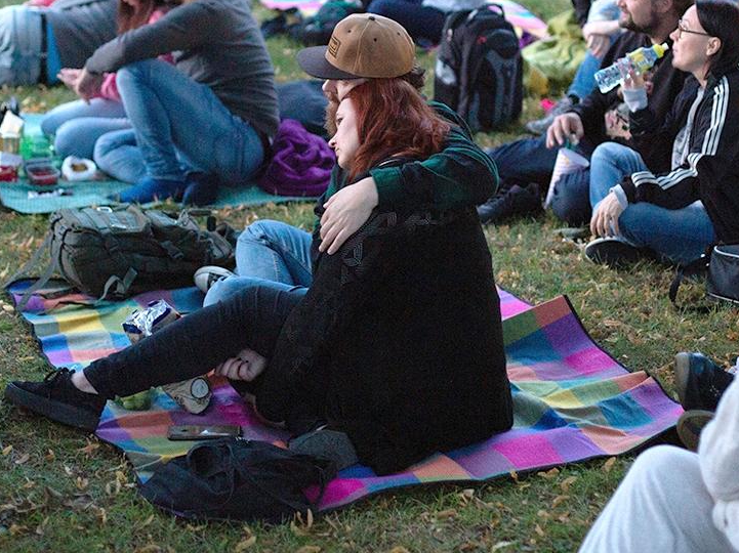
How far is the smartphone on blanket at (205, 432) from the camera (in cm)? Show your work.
Endpoints: (167, 432), (242, 432)
Actual size ≈ 23.2 cm
Size in pixels = 242 - 167 = 75 px
Focal length ≈ 1360 px
Distance = focal length × actual size / size in pixels = 1360 × 23.2 / 75 = 420.7 cm
